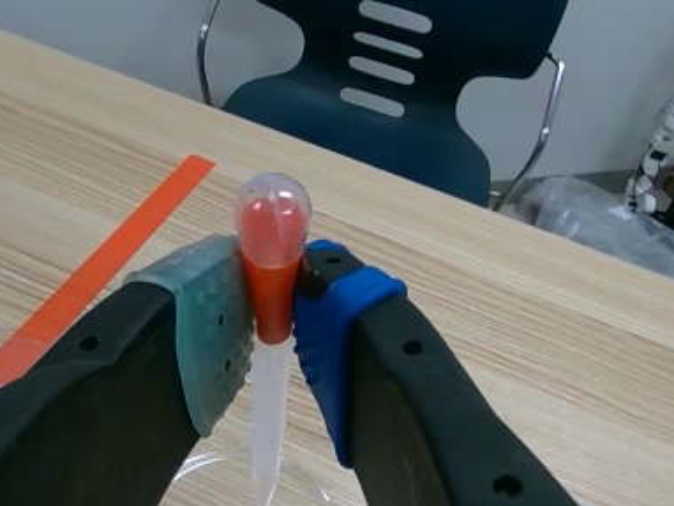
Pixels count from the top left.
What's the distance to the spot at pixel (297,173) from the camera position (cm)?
49 centimetres
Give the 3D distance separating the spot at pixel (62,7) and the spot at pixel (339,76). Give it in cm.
46 centimetres
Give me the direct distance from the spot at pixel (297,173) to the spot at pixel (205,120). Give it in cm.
9 centimetres
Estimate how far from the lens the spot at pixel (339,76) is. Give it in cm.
111 centimetres
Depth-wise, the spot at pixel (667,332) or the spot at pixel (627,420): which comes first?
the spot at pixel (627,420)
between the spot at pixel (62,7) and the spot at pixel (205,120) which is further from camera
the spot at pixel (62,7)
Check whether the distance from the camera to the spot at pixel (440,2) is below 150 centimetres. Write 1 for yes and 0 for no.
1
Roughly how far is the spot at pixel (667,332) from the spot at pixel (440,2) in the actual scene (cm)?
66 centimetres
